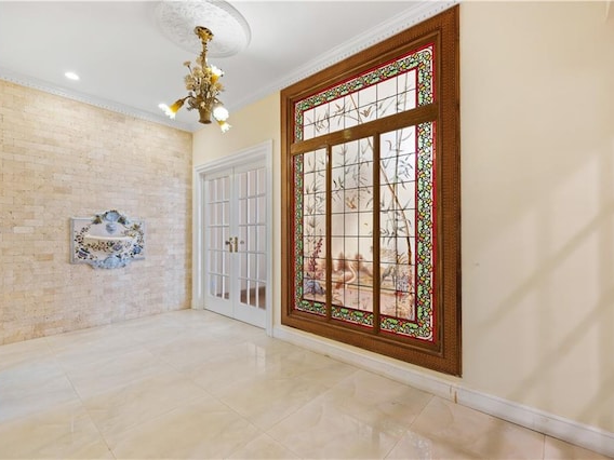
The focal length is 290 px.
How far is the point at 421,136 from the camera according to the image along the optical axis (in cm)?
238

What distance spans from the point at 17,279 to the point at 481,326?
15.6 feet

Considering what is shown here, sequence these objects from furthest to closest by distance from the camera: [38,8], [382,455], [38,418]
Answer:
[38,8], [38,418], [382,455]

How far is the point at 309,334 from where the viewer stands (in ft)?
10.5

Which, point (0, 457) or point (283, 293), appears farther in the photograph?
point (283, 293)

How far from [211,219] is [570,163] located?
4.45 m

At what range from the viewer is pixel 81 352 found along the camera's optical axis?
123 inches

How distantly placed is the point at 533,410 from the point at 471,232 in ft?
4.01

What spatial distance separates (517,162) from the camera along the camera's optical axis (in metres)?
1.95

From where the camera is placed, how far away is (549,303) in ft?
6.01

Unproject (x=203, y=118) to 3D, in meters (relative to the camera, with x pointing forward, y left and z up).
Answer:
(2.42, 0.85, 0.92)

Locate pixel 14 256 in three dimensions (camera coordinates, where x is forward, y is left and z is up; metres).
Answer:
(3.40, 3.31, -0.30)

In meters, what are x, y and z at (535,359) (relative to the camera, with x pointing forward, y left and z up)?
(1.87, -1.51, -0.85)

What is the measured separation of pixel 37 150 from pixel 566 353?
544 cm

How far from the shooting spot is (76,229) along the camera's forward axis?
3812mm

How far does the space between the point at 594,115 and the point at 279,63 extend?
2.72 meters

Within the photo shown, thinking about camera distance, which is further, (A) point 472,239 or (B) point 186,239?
(B) point 186,239

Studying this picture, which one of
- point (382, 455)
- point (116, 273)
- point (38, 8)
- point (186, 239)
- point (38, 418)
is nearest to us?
point (382, 455)

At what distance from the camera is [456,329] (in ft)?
7.05

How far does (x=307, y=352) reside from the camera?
3093mm

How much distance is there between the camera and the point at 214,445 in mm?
1742

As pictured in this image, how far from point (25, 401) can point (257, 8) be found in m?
3.51

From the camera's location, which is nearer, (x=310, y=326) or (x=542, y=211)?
(x=542, y=211)
